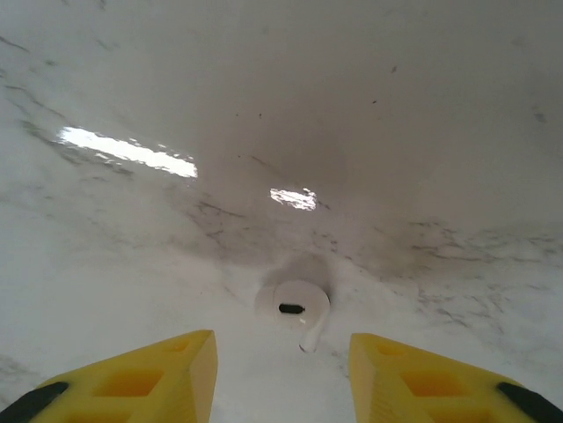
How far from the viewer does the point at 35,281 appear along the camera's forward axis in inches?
4.73

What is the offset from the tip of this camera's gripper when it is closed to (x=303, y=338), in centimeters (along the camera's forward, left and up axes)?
(2.3, -0.7, -0.6)

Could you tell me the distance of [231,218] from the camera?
99mm

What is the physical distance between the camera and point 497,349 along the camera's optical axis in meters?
0.120

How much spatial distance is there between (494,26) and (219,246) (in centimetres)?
8.5

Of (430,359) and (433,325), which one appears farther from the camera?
(433,325)

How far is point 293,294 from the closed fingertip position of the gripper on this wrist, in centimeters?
1.6

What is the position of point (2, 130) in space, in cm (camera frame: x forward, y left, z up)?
(9.0, 7.3, 2.2)

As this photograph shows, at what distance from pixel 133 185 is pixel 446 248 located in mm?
90

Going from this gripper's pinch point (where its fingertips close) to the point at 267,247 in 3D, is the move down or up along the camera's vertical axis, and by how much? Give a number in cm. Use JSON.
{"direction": "up", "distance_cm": 2.6}

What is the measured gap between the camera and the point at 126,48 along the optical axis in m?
0.076

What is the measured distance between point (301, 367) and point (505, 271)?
0.080 metres

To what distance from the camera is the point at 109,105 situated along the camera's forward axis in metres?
0.083

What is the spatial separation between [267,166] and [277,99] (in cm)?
1.7

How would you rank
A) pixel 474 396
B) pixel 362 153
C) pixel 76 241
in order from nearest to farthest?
pixel 474 396 < pixel 362 153 < pixel 76 241

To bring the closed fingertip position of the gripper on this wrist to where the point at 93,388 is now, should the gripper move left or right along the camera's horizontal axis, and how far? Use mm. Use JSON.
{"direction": "left", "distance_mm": 35}

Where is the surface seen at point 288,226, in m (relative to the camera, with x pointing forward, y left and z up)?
(0.099, -0.002, -0.003)

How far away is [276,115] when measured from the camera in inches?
3.22

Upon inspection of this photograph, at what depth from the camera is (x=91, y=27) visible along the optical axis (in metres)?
0.074

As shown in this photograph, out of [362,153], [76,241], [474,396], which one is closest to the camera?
[474,396]

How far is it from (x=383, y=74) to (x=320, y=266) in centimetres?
5.7

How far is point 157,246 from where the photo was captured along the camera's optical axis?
0.107 m

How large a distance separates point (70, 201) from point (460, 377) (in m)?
0.108

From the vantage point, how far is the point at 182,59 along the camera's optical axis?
0.251 feet

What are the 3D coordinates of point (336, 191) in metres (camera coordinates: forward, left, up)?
(0.092, -0.014, 0.006)

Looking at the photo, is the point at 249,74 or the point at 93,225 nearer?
the point at 249,74

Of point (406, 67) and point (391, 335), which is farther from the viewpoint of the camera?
point (391, 335)
